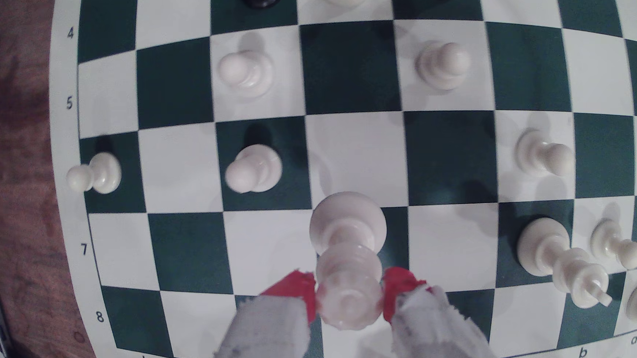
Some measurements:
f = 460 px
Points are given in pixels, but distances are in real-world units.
how far between the point at 394,47 and the point at 307,22

3.5 centimeters

What's the straight distance from the point at 515,24 over to the point at 420,63?

4.6 centimeters

Find out if the point at 197,34 is farther than 10 centimeters from the camera
(Y/N)

Y

How far into the scene is the point at 515,24, counting from the camera?

15.9 centimeters

distance camera the point at 307,22

16.8 centimeters

